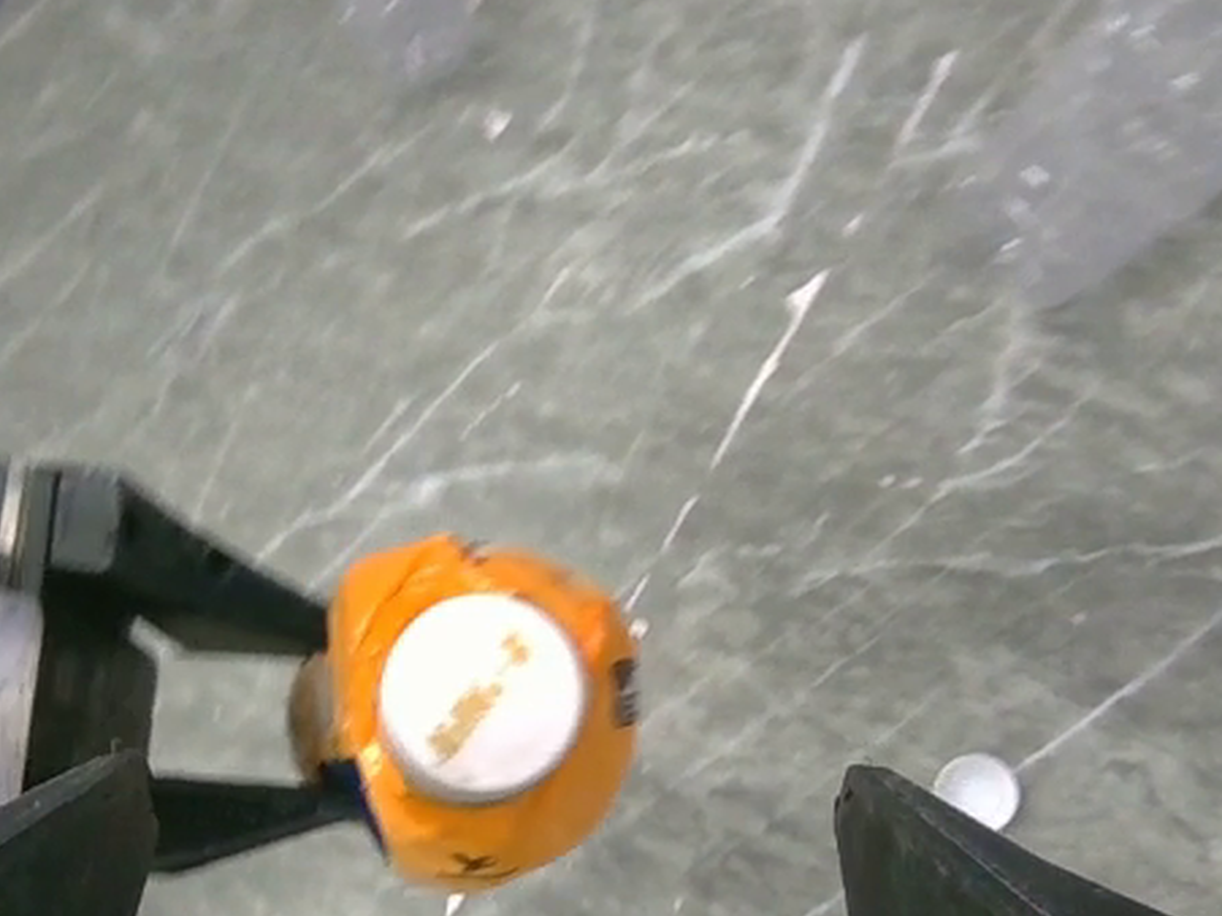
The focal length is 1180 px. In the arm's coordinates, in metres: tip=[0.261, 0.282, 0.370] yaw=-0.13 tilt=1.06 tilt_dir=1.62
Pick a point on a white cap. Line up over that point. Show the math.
White cap: at (483, 665)
Going straight down, the gripper lands at: (544, 787)
Error right in the picture ≈ -0.007 m
Error up in the picture ≈ 0.017 m
Picture right, in the arm's axes = (cos(yaw), sin(yaw)) = (cos(-0.13), sin(-0.13)) = (0.992, -0.130)
Picture up, in the arm's axes = (-sin(yaw), cos(yaw)) = (0.130, 0.992)
Move = error right · picture right + error up · picture up = -0.007 · (0.992, -0.130) + 0.017 · (0.130, 0.992) = (-0.005, 0.018) m
Target = tip + move = (0.261, 0.282) + (-0.005, 0.018) = (0.256, 0.300) m
Distance to move = √((-0.005)² + 0.018²) = 0.019 m
Lined up before the move (within 0.02 m)? 0.019 < 0.02, so yes
